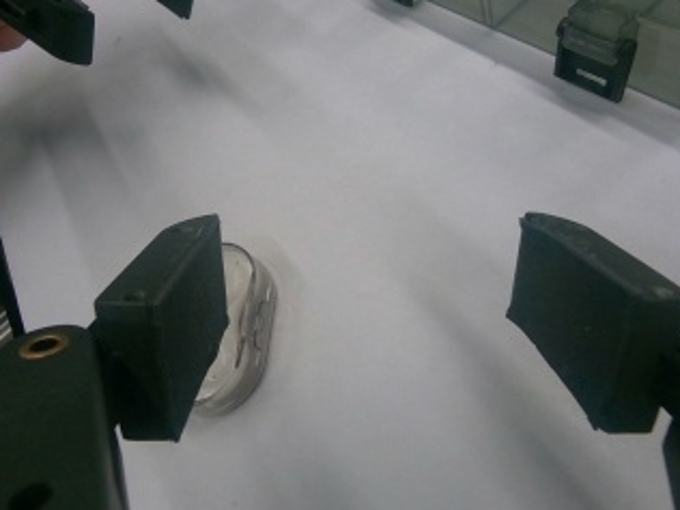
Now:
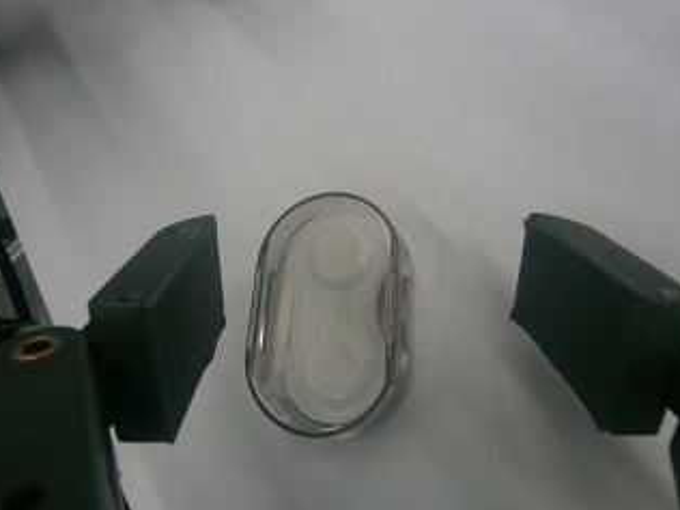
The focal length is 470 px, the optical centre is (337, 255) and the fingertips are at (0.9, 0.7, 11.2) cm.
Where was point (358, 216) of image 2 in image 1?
[235, 258]
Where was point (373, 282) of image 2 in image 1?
[239, 302]
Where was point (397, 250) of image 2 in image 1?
[254, 282]
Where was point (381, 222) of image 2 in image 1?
[247, 263]
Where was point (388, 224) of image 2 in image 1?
[254, 264]
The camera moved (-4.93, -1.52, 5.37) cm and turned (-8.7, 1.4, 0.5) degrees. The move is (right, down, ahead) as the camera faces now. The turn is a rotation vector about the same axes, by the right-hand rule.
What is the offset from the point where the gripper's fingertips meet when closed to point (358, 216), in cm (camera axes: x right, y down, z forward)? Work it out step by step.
Match in image 1: (235, 258)
Lens distortion: small
With the camera's turn undone = (235, 258) rotated by (8.7, -1.4, -0.5) degrees = (221, 187)
Parallax in x = 221 - 358 = -137 px
Pixels from centre = 221 - 337 = -116 px
Depth = (focal length × move right - pixels from centre × move ahead) / parallax = (470 × (-4.93) - (-116) × 5.37) / (-137) = (-2317.1 - (-622.92)) / (-137) = -1694.18 / (-137) = 12.4 cm
Right of the camera = (x - centre x) × depth / focal length = (358 - 337) × 12.4 / 470 = 0.6 cm
Down from the camera = (y - centre y) × depth / focal length = (216 - 255) × 12.4 / 470 = -1.0 cm
Offset = (right, down, depth) - fingertips = (0.6, -1.0, 12.4) - (0.9, 0.7, 11.2) = (-0.3, -1.7, 1.2) cm
Would closing now pinch that exact spot? no
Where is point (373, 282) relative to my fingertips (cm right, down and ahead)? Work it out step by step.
Match in image 1: (239, 302)
Lens distortion: small
With the camera's turn undone = (239, 302) rotated by (8.7, -1.4, -0.5) degrees = (227, 231)
Parallax in x = 227 - 373 = -146 px
Pixels from centre = 227 - 337 = -110 px
Depth = (focal length × move right - pixels from centre × move ahead) / parallax = (470 × (-4.93) - (-110) × 5.37) / (-146) = (-2317.1 - (-590.7)) / (-146) = -1726.4 / (-146) = 11.8 cm
Right of the camera = (x - centre x) × depth / focal length = (373 - 337) × 11.8 / 470 = 0.9 cm
Down from the camera = (y - centre y) × depth / focal length = (282 - 255) × 11.8 / 470 = 0.7 cm
Offset = (right, down, depth) - fingertips = (0.9, 0.7, 11.8) - (0.9, 0.7, 11.2) = (0.0, 0.0, 0.6) cm
Would closing now pinch that exact spot? maybe
